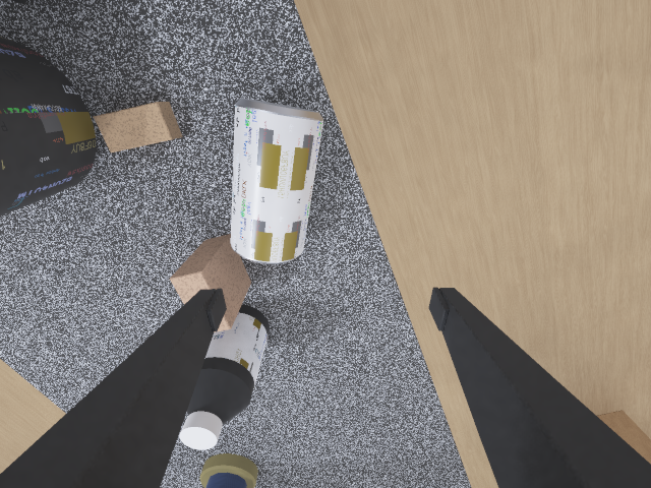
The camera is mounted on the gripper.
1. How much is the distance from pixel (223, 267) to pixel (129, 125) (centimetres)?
13.9
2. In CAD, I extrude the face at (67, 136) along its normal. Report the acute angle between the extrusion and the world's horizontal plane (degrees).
3
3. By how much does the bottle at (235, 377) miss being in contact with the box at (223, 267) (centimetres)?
2.4
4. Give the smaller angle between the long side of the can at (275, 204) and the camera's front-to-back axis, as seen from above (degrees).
8
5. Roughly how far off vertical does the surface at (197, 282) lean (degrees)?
90
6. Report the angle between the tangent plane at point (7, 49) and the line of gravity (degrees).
4
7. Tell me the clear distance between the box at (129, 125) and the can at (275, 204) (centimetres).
5.7
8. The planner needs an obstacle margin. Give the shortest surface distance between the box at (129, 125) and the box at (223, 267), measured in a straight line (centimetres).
9.8
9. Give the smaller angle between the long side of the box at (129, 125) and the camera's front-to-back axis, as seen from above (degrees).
77
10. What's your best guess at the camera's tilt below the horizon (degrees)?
65
